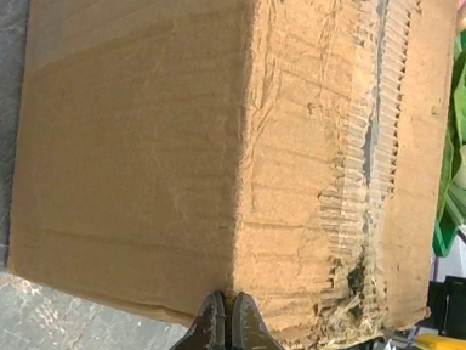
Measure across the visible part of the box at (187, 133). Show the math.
Real size ≈ 21.5 cm
Endpoints: (20, 119), (441, 155)
Size in the image = √((441 − 20)² + (155 − 119)²) = 423 px
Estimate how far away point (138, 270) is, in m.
0.164
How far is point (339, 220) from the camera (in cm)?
18.0
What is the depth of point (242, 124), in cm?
13.7
